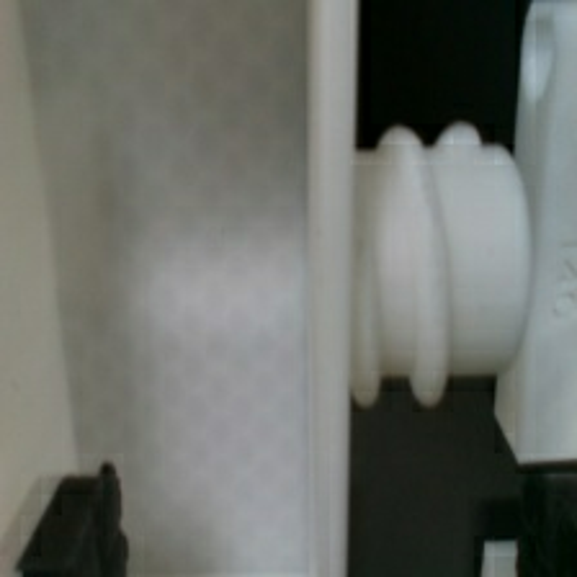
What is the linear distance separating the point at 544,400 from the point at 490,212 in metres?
0.046

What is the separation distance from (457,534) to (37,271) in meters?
0.110

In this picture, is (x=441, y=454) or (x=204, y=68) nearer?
(x=204, y=68)

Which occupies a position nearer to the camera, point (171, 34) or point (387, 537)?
point (171, 34)

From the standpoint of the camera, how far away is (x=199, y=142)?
8.8cm

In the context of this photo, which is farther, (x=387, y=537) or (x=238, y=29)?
(x=387, y=537)

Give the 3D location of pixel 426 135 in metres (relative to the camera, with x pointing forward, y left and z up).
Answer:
(0.090, -0.030, 0.019)

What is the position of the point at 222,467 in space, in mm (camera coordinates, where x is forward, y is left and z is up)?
(104, 18, -26)

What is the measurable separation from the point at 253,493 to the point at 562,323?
0.074 metres

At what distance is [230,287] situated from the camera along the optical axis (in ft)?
0.310

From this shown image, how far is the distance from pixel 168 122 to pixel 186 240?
15mm

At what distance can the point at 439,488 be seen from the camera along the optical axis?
108mm

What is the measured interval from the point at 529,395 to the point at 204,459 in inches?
3.00

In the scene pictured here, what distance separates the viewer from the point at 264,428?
0.102 m

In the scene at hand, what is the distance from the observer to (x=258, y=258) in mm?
93

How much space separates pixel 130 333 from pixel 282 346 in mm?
36

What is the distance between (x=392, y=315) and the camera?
5.7 centimetres

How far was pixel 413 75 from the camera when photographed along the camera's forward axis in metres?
0.088

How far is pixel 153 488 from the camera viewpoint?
0.344ft

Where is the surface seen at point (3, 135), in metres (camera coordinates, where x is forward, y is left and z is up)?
(0.079, 0.056, 0.016)

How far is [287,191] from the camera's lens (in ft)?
0.297
